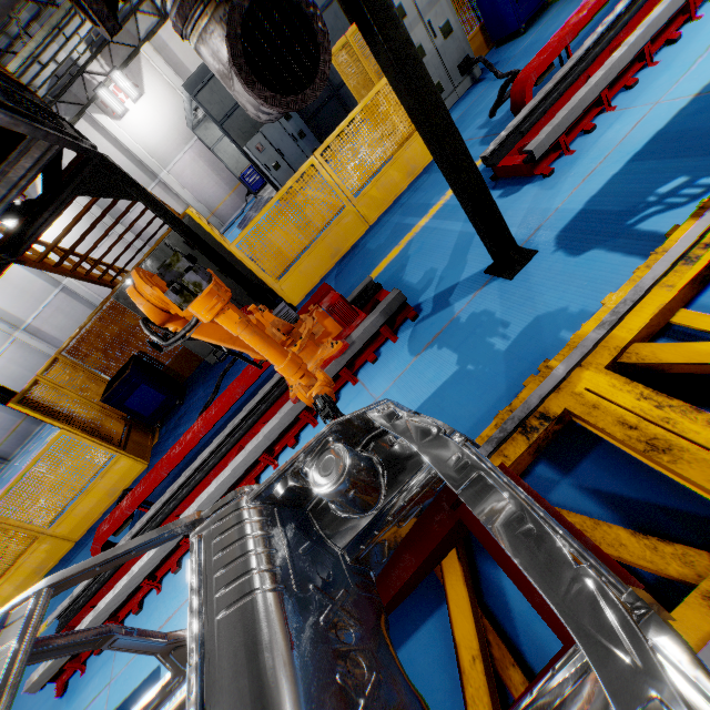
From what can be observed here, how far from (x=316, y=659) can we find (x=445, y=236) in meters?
4.38

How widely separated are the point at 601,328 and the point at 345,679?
88.6 inches

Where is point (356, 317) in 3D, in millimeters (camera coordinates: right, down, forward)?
(19, -413, 3947)

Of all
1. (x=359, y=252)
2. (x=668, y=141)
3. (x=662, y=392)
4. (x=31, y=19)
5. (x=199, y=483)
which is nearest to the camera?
(x=662, y=392)

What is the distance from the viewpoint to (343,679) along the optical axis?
127cm

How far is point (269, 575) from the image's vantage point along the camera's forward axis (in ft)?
4.91

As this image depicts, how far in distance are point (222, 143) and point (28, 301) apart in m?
13.8

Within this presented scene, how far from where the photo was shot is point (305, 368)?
8.63ft

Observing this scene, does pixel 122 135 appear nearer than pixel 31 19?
No

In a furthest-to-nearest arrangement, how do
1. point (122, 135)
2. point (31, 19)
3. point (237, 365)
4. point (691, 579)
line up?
point (122, 135) → point (31, 19) → point (237, 365) → point (691, 579)

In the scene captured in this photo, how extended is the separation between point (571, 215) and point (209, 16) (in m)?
3.22

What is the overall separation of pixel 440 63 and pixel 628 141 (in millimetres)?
5259

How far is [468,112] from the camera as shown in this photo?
661cm

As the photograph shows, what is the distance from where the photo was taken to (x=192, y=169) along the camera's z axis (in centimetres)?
2011

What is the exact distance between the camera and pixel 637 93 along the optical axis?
375 cm

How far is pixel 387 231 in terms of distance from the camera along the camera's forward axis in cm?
581

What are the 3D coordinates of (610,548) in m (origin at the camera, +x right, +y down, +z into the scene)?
(1.19, 0.90, 1.65)

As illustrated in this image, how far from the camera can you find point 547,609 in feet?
4.86

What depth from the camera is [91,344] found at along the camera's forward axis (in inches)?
286

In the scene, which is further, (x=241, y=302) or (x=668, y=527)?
(x=241, y=302)

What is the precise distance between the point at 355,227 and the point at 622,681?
634cm

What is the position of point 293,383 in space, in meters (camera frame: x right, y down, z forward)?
(-0.67, 0.31, 3.84)
